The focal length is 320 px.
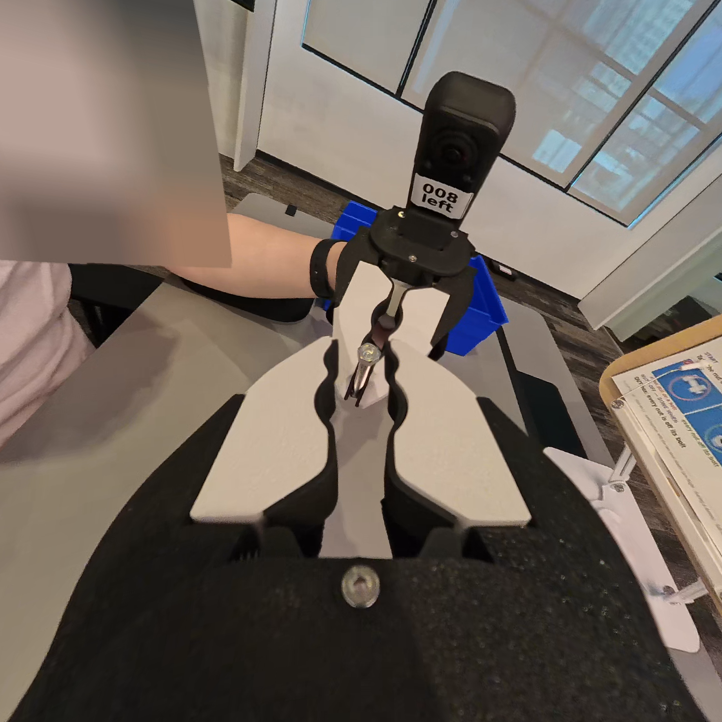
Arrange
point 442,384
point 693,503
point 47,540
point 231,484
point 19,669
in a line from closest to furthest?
1. point 231,484
2. point 442,384
3. point 19,669
4. point 47,540
5. point 693,503

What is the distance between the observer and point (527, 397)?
56.2 centimetres

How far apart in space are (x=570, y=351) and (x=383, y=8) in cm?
267.1

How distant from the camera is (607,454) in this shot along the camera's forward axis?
542mm

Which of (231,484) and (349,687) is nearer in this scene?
(349,687)

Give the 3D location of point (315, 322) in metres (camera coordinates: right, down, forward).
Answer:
(-0.069, -0.058, 0.485)

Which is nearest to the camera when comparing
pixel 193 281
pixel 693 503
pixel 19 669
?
pixel 19 669

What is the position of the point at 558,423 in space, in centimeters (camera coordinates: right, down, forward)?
(34.5, 11.1, 54.7)

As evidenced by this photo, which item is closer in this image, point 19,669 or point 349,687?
point 349,687

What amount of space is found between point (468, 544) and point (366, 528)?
286 millimetres

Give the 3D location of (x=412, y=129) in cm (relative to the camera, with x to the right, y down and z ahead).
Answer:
(38.6, -172.5, 238.9)

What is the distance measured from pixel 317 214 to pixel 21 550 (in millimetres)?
2455

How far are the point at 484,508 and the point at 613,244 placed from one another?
375.0 cm

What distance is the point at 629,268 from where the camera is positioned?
2870 millimetres

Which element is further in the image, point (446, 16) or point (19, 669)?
point (446, 16)

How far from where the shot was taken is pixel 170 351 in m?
0.363

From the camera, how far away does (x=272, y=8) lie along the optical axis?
197.0cm

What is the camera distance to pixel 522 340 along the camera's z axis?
27.30 inches

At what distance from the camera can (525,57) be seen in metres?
2.136

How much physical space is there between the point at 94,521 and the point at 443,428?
300mm

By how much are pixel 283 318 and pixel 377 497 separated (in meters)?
0.270

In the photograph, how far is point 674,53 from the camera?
2.063m

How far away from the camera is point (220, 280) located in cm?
39.1
